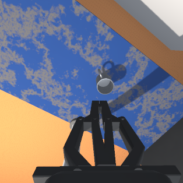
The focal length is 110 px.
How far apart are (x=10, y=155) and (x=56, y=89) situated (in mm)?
1736

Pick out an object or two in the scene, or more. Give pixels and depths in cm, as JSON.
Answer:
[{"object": "mug", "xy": [104, 83], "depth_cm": 53.7}]

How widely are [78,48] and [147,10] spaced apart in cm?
64.0

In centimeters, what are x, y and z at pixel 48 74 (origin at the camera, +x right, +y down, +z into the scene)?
(-20.9, -8.2, 52.3)

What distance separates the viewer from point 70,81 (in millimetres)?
536

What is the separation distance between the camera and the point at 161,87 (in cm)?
54.9

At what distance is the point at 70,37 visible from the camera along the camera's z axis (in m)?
0.454

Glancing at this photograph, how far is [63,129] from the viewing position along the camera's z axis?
1447mm

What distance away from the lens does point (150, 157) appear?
691 mm

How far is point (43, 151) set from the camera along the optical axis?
5.271 feet

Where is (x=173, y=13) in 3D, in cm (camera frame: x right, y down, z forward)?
(48.3, -45.9, 58.2)

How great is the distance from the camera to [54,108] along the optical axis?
1.975 feet

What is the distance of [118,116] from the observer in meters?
0.624
